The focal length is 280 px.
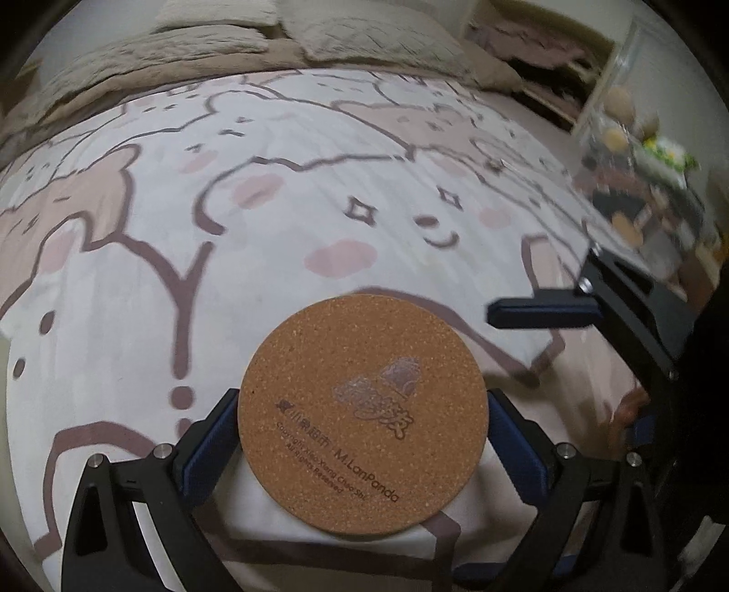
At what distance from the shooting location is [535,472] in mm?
60

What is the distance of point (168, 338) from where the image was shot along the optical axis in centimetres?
12.3

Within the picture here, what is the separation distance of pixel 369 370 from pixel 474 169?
12.85 inches

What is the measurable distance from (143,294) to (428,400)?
0.546 ft

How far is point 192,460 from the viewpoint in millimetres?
64

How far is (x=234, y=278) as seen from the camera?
15.0cm

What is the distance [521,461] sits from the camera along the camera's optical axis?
7.0cm

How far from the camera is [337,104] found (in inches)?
13.73

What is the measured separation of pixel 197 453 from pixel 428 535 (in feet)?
0.334

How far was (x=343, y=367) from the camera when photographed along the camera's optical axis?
0.332ft

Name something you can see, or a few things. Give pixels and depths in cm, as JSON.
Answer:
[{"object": "cork coaster", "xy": [363, 412], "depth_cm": 9.3}, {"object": "bear-print bedspread", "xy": [255, 255], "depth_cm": 16.2}]

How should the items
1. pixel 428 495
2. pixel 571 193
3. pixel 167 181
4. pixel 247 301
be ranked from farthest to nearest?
pixel 571 193 → pixel 167 181 → pixel 247 301 → pixel 428 495

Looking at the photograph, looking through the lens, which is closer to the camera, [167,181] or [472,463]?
[472,463]

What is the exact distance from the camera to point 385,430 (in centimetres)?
9.0

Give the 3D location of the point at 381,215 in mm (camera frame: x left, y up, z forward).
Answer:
(-15, 74, 205)

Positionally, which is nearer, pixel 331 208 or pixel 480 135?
pixel 331 208

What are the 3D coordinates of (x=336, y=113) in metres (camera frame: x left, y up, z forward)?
(0.037, 0.283, 0.323)

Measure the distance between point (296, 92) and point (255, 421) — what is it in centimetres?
49.8
